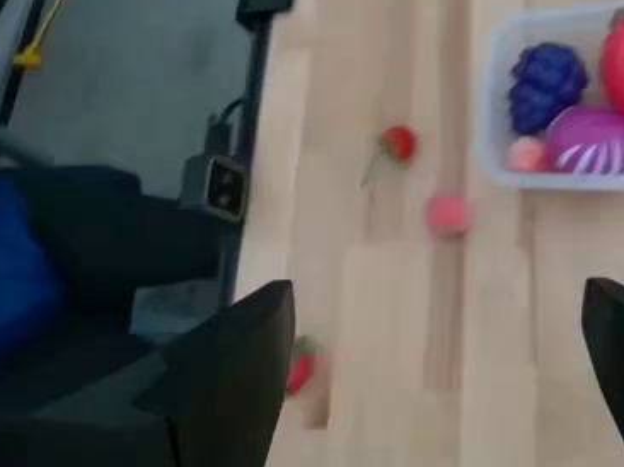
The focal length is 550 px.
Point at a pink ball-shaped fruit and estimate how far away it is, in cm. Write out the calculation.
Position in the image: (592, 138)
Opposite edges: (594, 108), (594, 174)
Apparent span = 174 - 108 = 66 px
Physical span: about 4.2 cm
Distance from the camera = focal length * physical span / apparent span = 550 * 4.2 / 66 = 35.0 cm
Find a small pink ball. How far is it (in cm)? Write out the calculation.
Position in the image: (447, 207)
Opposite edges: (427, 216), (471, 216)
Apparent span = 471 - 427 = 44 px
Physical span: about 3.1 cm
Distance from the camera = focal length * physical span / apparent span = 550 * 3.1 / 44 = 38.8 cm
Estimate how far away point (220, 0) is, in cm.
171.8
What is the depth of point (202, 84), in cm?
164.0
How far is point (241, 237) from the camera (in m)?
0.451
